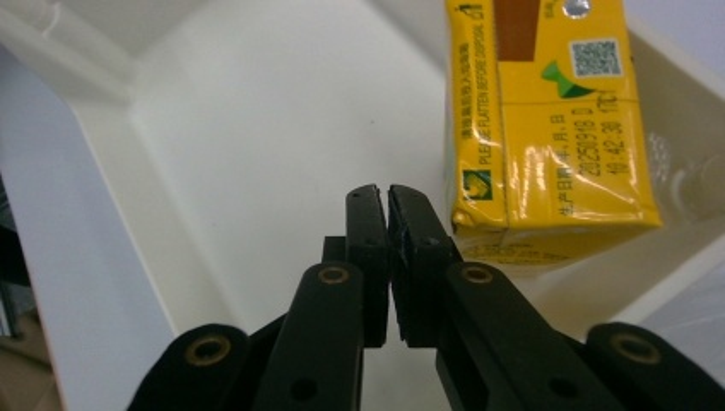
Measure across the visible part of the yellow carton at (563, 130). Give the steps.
True span ≈ 4.6 cm
Opposite edges: (453, 134), (642, 128)
Apparent span = √((642 − 453)² + (134 − 128)²) = 189 px
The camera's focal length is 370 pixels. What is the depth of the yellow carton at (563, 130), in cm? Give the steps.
Depth = focal length × true span ÷ apparent span = 370 × 4.6 ÷ 189 = 9.0 cm
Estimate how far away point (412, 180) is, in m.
0.193
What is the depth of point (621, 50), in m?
0.096
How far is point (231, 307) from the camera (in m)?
0.198
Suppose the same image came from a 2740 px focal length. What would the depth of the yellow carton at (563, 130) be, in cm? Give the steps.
Depth = focal length × true span ÷ apparent span = 2740 × 4.6 ÷ 189 = 66.7 cm
